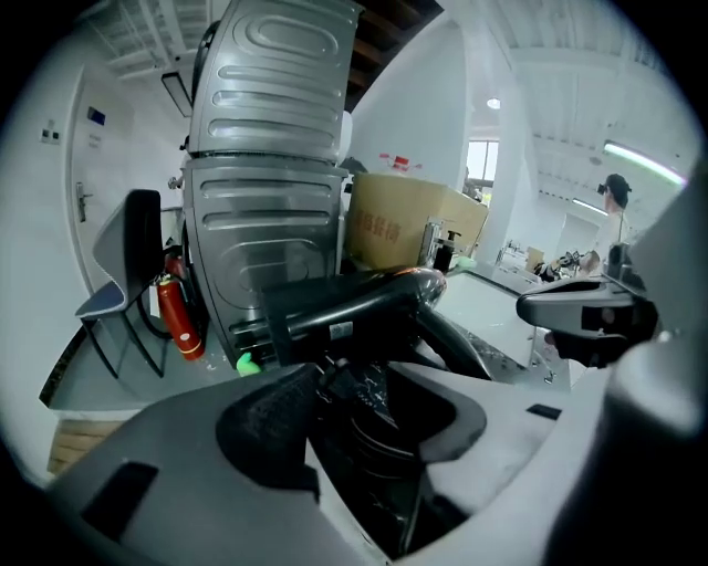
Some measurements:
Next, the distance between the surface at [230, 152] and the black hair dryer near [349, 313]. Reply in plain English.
Approximately 53.1 centimeters.
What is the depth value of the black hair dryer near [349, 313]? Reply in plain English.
18.1 centimeters or so.
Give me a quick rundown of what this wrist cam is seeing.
It's a fisheye view of a white-walled indoor space, with a gripper in the foreground and a black hair dryer just beyond its jaws. Behind that are two stacked metal-panelled units and a cardboard box, with a chair by a door on the left. A person in a dark cap is off to the right.
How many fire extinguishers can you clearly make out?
I can clearly make out one fire extinguisher.
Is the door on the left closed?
Yes, it looks shut.
